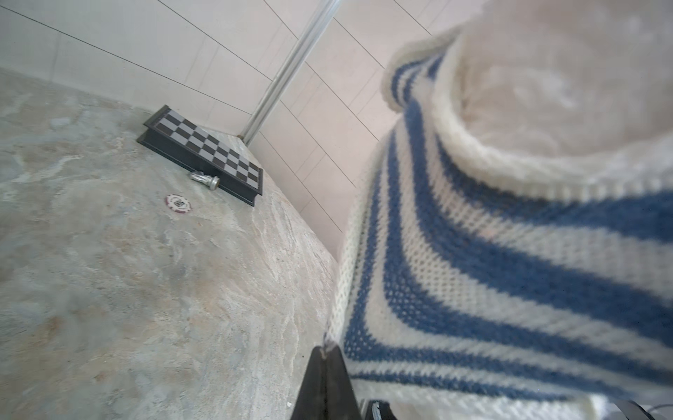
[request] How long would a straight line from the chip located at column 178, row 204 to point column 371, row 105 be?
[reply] 54.3 centimetres
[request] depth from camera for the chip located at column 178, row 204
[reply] 41.5 centimetres
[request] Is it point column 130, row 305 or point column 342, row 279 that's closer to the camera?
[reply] point column 342, row 279
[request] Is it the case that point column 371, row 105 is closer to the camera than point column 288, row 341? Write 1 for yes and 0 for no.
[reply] 0
